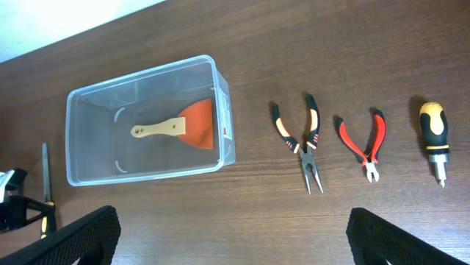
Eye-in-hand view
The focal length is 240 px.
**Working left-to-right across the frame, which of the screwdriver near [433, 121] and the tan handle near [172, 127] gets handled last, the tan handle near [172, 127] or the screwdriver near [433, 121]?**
the screwdriver

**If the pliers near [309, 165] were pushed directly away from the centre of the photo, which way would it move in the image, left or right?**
right

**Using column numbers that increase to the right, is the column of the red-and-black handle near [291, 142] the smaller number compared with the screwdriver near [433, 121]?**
yes

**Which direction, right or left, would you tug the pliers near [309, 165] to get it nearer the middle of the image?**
left

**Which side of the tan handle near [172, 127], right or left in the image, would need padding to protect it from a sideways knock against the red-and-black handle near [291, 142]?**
right

